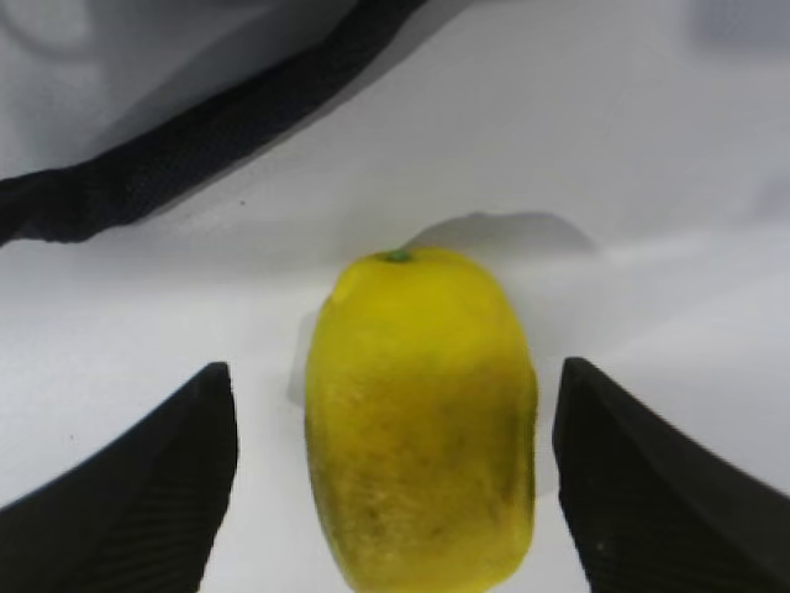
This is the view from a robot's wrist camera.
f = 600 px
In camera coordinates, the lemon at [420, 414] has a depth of 113 mm.
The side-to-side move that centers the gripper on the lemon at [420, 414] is 5 mm right.
